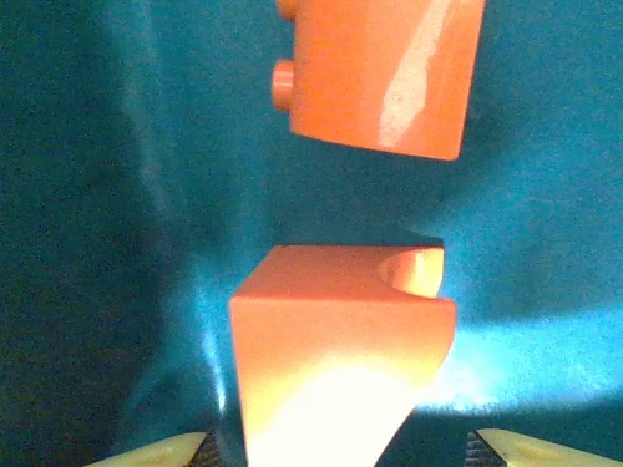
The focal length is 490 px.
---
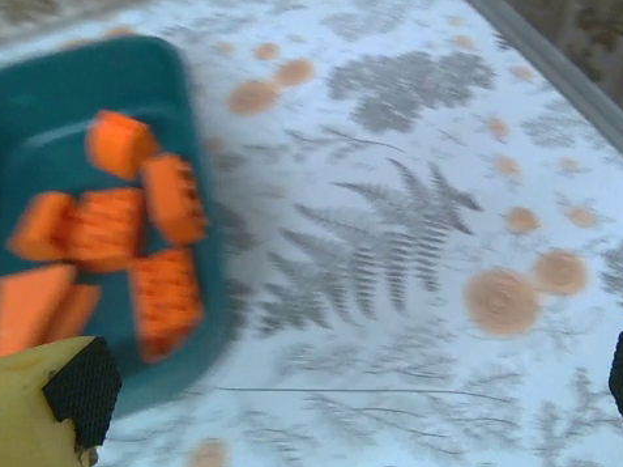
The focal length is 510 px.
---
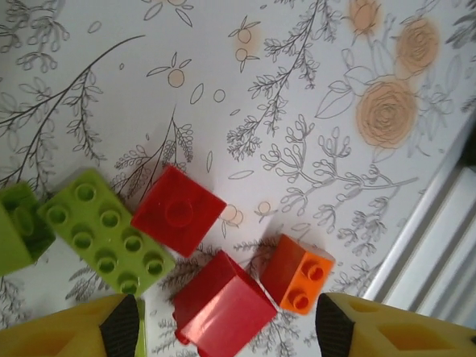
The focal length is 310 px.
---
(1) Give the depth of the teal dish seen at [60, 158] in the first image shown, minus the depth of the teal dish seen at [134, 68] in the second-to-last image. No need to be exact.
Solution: -278 mm
